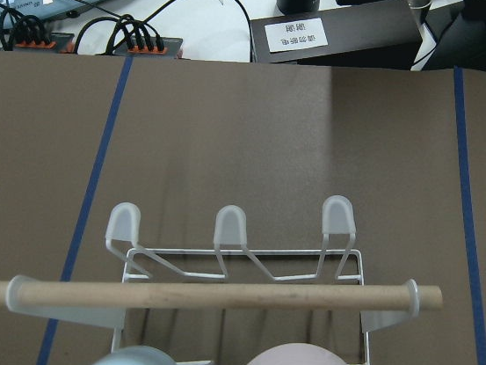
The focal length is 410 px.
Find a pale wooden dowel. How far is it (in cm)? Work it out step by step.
Pixel: (39, 293)
Edge pixels: (18, 293), (409, 298)
Size in the image = √((409 − 18)² + (298 − 293)²) = 391 px
Physical size ≈ 21.4 cm
Distance from the camera = focal length × physical size ÷ size in the image = 410 × 21.4 ÷ 391 = 22.4 cm
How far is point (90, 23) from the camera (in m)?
0.57
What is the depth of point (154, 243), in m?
0.41
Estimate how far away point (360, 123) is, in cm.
46.4
